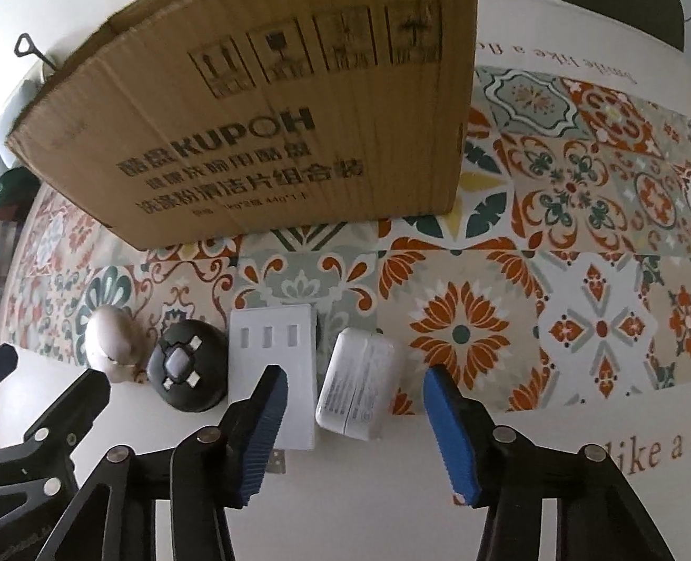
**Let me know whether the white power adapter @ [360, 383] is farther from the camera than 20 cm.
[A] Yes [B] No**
[B]

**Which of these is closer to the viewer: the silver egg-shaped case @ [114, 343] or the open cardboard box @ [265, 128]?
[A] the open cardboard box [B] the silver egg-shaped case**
[A]

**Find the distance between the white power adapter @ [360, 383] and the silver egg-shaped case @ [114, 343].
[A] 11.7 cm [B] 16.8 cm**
[B]

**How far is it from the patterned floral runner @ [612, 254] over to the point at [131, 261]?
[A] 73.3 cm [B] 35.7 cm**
[B]

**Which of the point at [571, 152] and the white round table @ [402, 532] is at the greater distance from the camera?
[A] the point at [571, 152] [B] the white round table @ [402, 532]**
[A]

